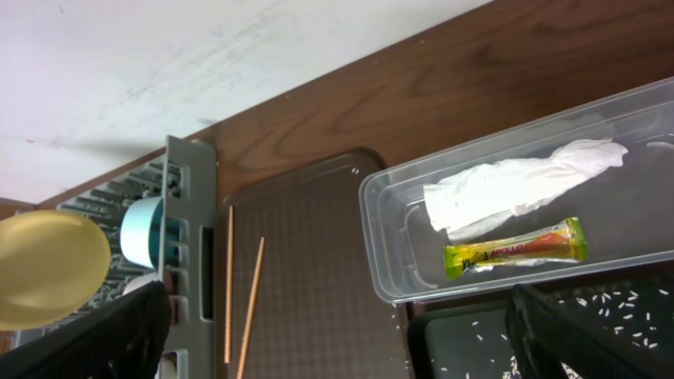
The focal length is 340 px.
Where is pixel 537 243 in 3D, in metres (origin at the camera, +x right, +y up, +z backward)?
(0.204, -0.056, -0.341)

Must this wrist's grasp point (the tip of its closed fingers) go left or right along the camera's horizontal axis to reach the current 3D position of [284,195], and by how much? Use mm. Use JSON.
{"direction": "left", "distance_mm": 77}

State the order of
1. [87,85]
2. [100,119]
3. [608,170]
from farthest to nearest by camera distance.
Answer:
[100,119] > [87,85] > [608,170]

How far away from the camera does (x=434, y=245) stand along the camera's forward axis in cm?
40.5

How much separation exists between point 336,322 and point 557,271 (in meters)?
0.258

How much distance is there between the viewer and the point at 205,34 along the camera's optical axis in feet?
1.536

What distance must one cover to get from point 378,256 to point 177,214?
340 mm

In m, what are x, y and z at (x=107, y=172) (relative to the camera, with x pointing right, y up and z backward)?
(-0.529, 0.038, -0.793)

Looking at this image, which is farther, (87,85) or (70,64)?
(87,85)

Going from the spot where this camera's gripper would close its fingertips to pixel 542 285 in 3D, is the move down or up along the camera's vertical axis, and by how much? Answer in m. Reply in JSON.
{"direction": "down", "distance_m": 0.065}

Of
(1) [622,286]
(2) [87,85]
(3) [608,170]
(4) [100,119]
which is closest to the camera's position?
(1) [622,286]

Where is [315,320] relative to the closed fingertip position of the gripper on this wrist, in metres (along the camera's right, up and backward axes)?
(-0.025, -0.141, -0.359)

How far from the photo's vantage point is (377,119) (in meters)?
0.498

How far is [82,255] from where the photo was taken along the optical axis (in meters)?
0.534

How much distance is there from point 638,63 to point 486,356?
35.4 cm

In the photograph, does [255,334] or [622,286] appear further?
[255,334]

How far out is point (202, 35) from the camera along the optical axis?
46.7cm

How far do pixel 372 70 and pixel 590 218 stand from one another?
0.345 m

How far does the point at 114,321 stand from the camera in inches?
2.86

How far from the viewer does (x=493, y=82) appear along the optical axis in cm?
43.3

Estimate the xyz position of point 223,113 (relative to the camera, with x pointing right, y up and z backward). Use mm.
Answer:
(-206, 140, -636)

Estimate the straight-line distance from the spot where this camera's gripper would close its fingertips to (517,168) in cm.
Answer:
32.3

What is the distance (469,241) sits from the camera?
0.383m

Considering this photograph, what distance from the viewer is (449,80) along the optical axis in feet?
1.518

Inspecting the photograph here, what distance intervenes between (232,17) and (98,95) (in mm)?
283

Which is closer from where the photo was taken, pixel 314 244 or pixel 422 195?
pixel 422 195

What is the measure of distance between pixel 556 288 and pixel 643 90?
203 millimetres
